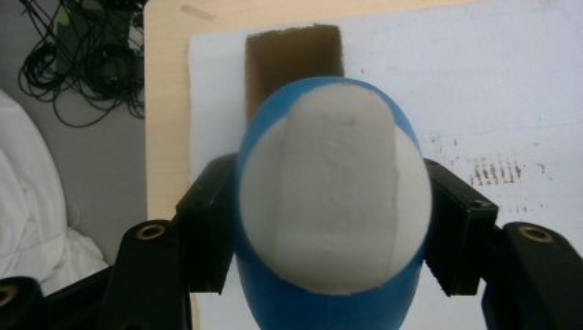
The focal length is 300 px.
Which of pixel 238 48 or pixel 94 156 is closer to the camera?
pixel 238 48

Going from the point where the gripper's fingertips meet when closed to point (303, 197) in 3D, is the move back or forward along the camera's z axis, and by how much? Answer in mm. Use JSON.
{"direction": "back", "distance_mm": 46}

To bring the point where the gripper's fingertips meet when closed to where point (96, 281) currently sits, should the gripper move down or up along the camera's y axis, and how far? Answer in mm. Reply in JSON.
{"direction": "down", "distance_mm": 20}

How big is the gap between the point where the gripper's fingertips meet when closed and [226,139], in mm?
381

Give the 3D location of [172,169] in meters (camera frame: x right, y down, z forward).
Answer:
(-0.196, 0.007, 0.490)

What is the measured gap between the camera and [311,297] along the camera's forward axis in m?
0.075

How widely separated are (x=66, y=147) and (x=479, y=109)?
1.480m

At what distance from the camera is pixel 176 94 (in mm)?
503

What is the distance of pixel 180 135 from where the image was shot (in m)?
0.494

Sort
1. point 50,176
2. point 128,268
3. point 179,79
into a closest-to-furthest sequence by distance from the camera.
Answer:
point 128,268, point 179,79, point 50,176

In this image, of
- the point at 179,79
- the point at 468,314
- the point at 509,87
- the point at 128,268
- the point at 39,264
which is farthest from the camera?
the point at 39,264

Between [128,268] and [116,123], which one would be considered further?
[116,123]

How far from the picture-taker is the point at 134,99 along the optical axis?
1208mm

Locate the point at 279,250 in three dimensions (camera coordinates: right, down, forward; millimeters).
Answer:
(-3, 19, 67)

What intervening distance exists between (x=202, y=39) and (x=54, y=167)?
3.785 feet

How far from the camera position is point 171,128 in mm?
498

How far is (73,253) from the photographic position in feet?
3.779

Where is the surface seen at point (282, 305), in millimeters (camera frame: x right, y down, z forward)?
(-2, 37, 79)

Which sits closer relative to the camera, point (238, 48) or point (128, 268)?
point (128, 268)

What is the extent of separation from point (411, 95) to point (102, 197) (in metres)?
1.250

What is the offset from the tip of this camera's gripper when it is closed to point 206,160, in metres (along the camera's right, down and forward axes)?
(-0.145, -0.016, 0.362)

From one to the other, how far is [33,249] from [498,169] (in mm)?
1504

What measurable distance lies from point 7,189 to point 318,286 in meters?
1.575

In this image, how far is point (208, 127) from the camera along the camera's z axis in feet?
1.576

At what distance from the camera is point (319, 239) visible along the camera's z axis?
0.216 ft

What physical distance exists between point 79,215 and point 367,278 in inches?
57.84

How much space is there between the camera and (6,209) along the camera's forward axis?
3.772 feet
